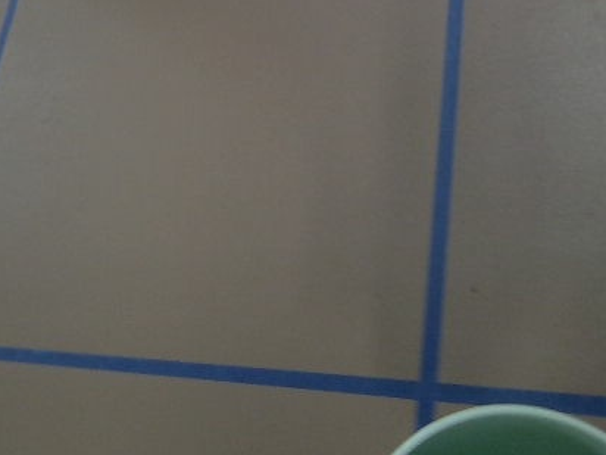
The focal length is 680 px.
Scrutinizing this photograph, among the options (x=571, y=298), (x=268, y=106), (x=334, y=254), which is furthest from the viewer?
(x=268, y=106)

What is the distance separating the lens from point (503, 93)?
0.394m

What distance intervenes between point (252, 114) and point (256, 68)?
0.109ft

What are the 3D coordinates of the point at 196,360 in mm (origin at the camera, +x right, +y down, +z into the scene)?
(-61, 75, 388)

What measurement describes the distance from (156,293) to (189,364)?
48 millimetres

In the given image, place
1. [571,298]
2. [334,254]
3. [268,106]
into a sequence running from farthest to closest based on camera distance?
[268,106] → [334,254] → [571,298]

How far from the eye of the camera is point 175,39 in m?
0.464

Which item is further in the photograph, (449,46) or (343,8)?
(343,8)

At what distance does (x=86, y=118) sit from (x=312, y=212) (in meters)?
0.181

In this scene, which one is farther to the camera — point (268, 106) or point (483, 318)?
point (268, 106)

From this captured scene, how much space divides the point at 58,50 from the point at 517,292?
357 mm

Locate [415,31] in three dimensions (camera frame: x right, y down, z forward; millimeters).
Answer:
(70, -122, 420)

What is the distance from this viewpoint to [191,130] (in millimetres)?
437

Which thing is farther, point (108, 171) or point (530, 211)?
point (108, 171)

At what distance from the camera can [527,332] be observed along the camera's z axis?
1.150 feet

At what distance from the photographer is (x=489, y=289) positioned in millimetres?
361

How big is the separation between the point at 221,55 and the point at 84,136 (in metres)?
0.109

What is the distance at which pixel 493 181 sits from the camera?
37.9 cm

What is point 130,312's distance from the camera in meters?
0.407

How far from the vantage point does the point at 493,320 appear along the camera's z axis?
0.356 meters

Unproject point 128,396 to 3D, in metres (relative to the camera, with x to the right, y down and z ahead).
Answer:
(-0.100, 0.097, 0.391)

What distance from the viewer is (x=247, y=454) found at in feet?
1.198

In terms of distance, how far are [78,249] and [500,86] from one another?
0.278m
